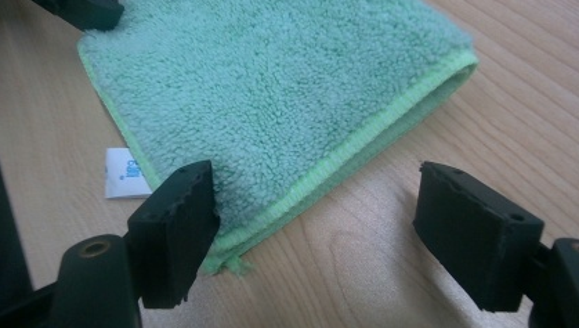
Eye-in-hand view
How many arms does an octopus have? An octopus has eight arms.
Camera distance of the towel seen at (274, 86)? It's about 101 millimeters away.
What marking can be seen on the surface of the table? The table has a wood grain pattern.
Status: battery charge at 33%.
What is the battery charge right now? The battery charge is at 33%.
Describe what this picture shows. A folded, fluffy green cloth with a small white tag lies on a wooden table, with dark gripper fingers around it.
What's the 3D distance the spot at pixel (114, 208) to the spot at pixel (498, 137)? The distance is about 152 millimeters.
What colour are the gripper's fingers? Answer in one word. Black
